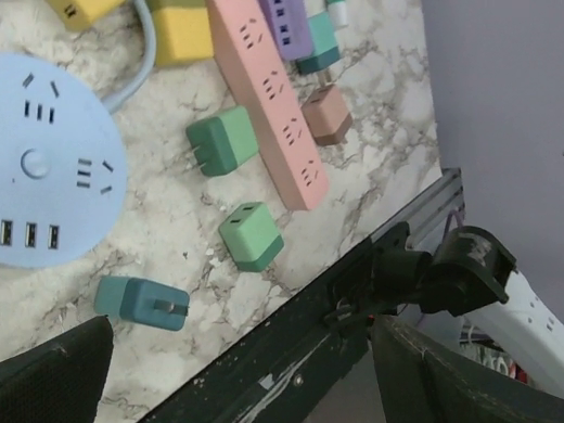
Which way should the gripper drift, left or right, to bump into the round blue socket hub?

Left

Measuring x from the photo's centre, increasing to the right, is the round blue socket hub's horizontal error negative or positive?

Negative

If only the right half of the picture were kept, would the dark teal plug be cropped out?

Yes

